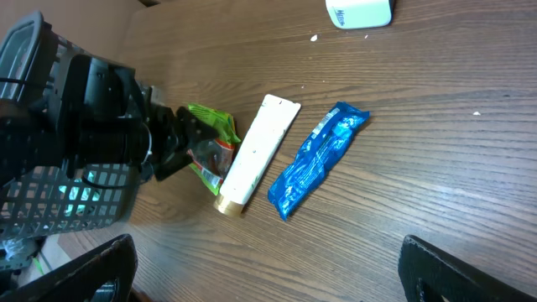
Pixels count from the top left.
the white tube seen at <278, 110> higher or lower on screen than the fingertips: Higher
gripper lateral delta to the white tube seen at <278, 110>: Right 0.019 metres
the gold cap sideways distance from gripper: Left 0.065 metres
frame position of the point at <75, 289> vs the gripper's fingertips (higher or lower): Lower
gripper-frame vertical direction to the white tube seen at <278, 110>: Down
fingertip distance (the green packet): 0.408 metres
